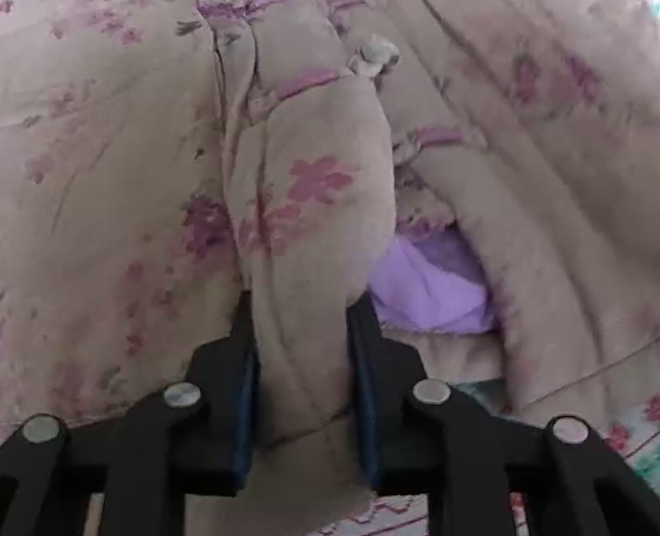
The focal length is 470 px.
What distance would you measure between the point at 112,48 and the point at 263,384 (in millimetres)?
200

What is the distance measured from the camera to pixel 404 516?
0.144m

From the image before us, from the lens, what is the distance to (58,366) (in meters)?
0.139

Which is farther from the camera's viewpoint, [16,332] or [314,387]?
[16,332]

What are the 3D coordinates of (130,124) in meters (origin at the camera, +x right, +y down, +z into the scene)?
(-0.087, -0.061, 0.182)

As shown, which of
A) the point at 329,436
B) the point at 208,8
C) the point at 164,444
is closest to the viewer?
the point at 164,444

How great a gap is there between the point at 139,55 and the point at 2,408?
175 mm

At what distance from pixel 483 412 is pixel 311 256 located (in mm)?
54

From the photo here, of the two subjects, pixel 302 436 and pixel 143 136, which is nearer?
pixel 302 436

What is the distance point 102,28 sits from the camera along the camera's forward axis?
0.211 meters

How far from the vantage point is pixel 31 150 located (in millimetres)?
177

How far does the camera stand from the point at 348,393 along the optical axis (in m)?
0.098

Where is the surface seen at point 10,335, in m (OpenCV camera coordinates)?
(-0.117, 0.029, 0.142)

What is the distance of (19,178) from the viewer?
0.559ft

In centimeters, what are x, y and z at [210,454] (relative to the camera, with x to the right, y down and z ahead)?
(-1.9, 3.2, 7.1)

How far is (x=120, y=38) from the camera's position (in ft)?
0.678

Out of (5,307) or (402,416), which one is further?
(5,307)

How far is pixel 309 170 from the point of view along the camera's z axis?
119 millimetres

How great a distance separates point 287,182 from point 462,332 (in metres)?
0.077

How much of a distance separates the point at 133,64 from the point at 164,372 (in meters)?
0.152

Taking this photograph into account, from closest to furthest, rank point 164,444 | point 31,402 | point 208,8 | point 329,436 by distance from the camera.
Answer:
point 164,444, point 329,436, point 31,402, point 208,8

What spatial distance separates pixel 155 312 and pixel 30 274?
0.058 m

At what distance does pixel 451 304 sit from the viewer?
0.148 meters
